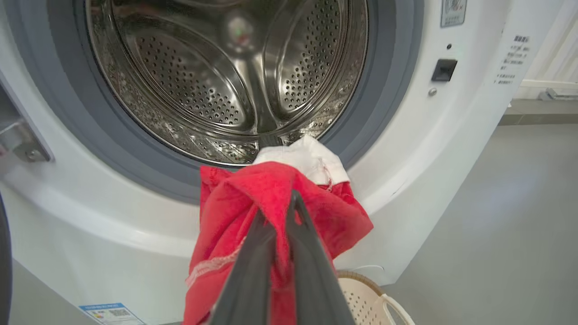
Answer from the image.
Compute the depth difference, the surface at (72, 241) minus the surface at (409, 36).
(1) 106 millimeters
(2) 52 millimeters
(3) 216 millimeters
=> 2
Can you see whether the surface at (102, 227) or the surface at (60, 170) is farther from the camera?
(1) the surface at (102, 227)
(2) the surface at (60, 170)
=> 1
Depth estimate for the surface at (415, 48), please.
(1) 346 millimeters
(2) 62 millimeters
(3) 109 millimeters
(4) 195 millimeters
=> 4
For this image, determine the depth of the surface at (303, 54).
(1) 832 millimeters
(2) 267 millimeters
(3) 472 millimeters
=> 3
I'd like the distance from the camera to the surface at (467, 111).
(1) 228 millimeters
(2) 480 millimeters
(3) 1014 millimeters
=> 1
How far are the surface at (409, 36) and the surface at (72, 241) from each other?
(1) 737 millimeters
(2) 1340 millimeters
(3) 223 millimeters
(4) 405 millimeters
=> 4
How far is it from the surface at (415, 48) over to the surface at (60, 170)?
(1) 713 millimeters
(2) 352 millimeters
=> 2
